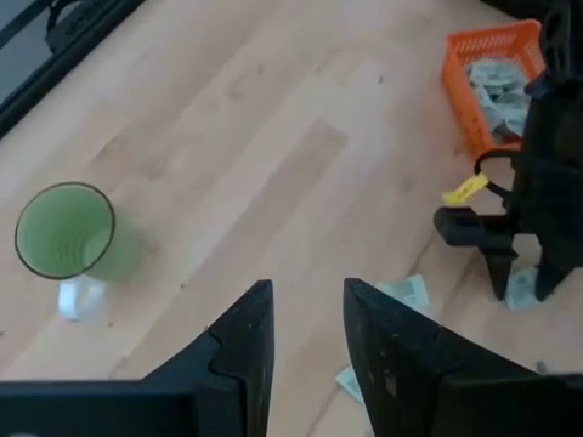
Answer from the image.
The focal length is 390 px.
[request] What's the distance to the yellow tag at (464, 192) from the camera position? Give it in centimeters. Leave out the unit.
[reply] 40.9
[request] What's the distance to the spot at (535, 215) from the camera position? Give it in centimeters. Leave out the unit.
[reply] 34.8
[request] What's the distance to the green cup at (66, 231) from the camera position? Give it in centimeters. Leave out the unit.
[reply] 37.1
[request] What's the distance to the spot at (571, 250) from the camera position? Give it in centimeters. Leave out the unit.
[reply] 32.9
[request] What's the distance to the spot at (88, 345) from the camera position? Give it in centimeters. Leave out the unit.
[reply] 39.7
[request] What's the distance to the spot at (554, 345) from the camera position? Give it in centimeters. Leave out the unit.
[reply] 41.9
